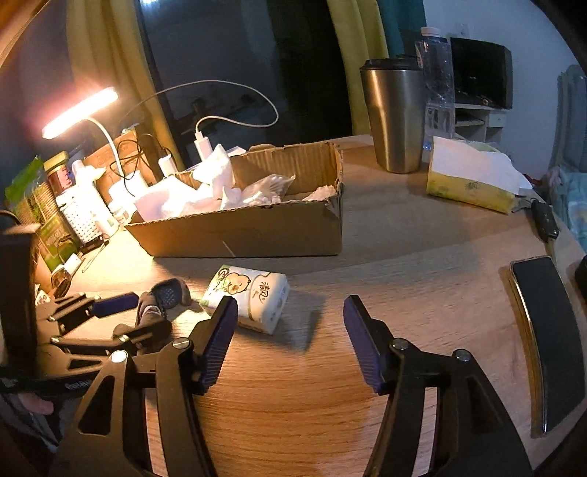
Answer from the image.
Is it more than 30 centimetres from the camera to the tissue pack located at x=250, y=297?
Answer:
no
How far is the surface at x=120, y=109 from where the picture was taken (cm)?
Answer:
39.5 centimetres.
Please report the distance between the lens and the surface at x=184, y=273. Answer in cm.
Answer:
About 24.2 centimetres from the camera.
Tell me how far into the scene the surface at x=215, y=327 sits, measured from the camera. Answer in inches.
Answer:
3.5 inches.
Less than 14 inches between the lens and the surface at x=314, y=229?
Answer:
yes
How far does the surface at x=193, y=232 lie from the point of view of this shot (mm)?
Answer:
It's 211 millimetres away.
